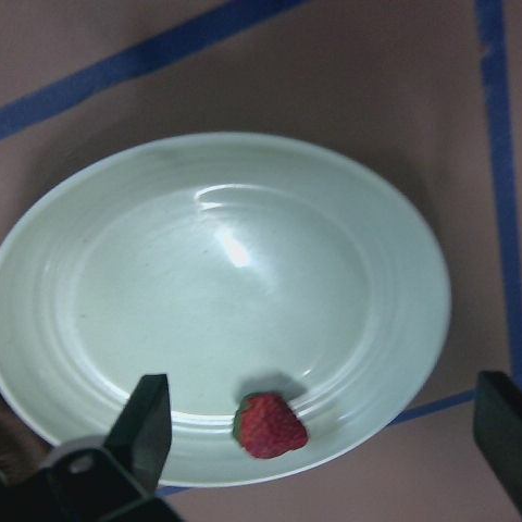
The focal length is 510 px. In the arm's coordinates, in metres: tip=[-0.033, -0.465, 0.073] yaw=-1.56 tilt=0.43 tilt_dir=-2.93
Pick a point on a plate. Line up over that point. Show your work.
Plate: at (234, 263)
Going straight down, the gripper lands at: (296, 245)
Error right in the image ≈ -0.027 m
Error up in the image ≈ -0.008 m
Image right, in the arm's axes = (cos(yaw), sin(yaw)) = (cos(-1.56), sin(-1.56)) = (0.011, -1.000)
Image up, in the arm's axes = (-sin(yaw), cos(yaw)) = (1.000, 0.011)
Move = error right × image right + error up × image up = -0.027 × (0.011, -1.000) + (-0.008) × (1.000, 0.011) = (-0.008, 0.027) m
Target = tip + move = (-0.033, -0.465) + (-0.008, 0.027) = (-0.041, -0.438) m
Length of the move = √((-0.008)² + 0.027²) = 0.028 m
Already lined up (within 0.02 m)? 0.028 ≥ 0.02, so no
